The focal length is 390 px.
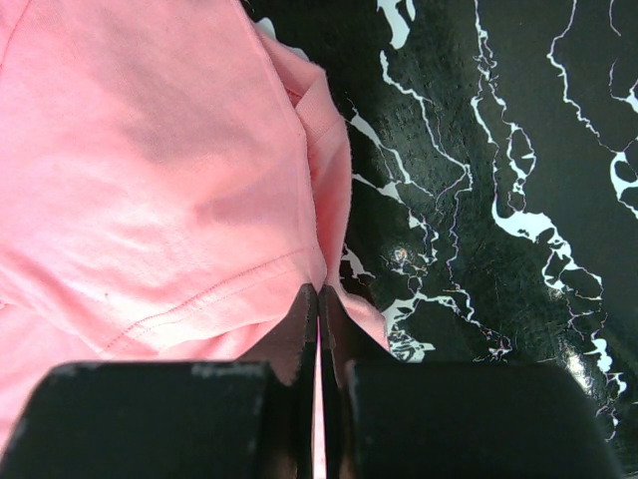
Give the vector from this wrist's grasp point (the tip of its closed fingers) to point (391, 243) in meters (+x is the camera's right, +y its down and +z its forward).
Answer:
(0.036, -0.019, 0.047)

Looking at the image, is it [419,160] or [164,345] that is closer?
[419,160]

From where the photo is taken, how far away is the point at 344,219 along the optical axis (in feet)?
0.546

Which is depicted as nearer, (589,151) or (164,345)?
(589,151)

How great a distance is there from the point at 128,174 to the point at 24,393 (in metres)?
0.173

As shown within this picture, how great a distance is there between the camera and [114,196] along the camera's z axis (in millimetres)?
171

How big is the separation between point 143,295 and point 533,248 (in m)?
0.199

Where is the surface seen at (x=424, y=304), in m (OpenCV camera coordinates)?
(0.055, 0.033, 0.213)

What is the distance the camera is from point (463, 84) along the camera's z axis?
162 mm

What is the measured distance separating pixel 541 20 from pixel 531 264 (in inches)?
4.44

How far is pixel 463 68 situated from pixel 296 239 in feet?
0.335

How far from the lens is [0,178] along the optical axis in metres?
0.171

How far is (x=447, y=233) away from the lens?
193 mm

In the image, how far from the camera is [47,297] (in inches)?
7.74

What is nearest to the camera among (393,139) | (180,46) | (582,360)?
(180,46)

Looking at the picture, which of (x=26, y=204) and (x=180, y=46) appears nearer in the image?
(x=180, y=46)

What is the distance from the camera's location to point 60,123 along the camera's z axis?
16.1 centimetres

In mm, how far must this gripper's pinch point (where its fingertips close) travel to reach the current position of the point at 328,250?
21

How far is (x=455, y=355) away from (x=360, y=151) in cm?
13.5

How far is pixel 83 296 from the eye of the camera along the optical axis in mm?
198

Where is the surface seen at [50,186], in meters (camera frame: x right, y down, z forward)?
(-0.121, -0.026, 0.171)

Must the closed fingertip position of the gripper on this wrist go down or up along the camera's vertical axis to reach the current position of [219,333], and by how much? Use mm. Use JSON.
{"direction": "down", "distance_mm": 27}

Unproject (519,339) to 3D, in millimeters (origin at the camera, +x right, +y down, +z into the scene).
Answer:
(114, 55, 224)

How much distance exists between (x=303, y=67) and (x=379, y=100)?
0.035m

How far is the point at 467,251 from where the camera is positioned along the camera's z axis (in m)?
0.198

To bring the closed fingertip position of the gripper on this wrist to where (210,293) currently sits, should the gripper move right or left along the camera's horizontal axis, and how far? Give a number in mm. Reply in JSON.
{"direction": "left", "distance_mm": 54}

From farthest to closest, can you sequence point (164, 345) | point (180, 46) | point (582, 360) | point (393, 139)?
point (582, 360)
point (164, 345)
point (393, 139)
point (180, 46)
